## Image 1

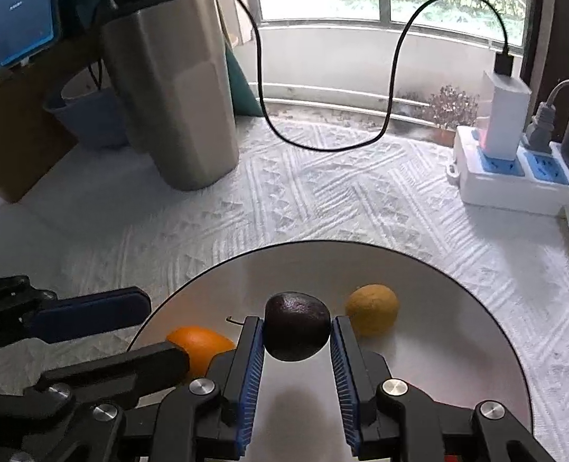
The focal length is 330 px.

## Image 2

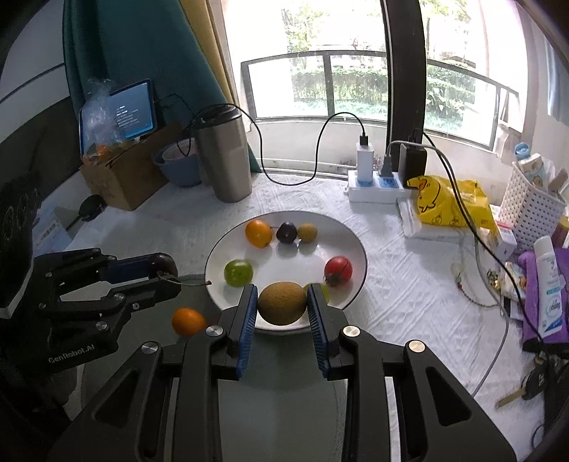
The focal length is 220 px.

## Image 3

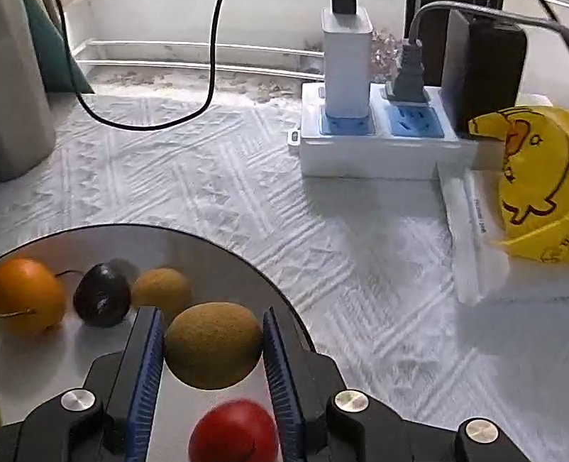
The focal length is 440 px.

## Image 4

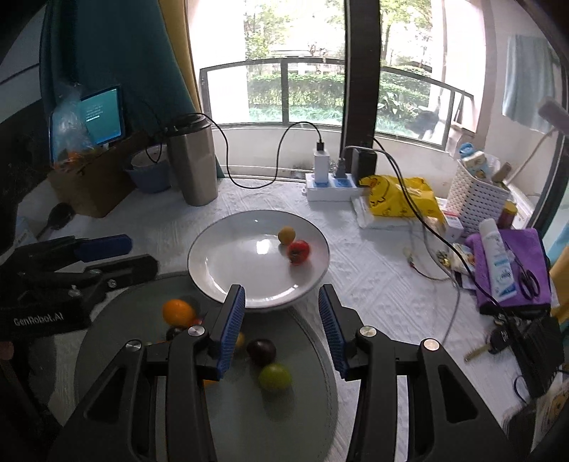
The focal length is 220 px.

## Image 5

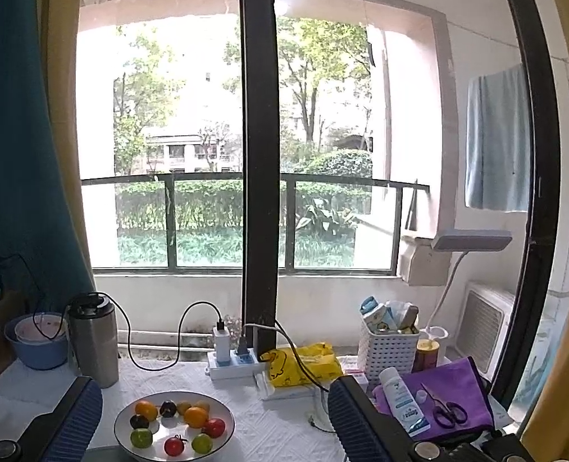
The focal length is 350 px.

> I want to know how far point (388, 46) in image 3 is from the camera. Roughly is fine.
Approx. 144 cm.
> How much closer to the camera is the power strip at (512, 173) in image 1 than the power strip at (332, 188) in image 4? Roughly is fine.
21 cm.
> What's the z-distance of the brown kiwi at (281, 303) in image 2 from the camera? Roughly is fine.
Approx. 11 cm.
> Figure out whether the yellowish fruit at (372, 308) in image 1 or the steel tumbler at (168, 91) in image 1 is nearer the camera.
The yellowish fruit.
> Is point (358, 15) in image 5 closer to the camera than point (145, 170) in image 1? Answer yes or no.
No.
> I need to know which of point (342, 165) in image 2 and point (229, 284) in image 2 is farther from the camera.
Point (342, 165) in image 2.
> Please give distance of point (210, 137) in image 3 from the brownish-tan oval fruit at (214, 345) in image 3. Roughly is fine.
Approx. 21 cm.
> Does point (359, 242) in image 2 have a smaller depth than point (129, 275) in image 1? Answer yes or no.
No.
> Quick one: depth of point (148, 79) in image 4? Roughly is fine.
Approx. 38 cm.
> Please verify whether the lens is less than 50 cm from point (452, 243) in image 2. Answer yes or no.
Yes.
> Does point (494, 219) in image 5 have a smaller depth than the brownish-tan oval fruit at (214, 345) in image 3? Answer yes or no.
No.
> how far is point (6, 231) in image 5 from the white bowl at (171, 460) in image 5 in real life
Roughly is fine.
Approx. 62 cm.
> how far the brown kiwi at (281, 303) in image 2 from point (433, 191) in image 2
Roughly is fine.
Approx. 26 cm.
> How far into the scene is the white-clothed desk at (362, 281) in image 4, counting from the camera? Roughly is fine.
Approx. 26 cm.
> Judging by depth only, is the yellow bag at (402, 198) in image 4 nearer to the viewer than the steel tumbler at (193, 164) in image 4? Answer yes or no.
Yes.
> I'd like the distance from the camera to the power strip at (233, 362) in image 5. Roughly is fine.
Approx. 62 cm.
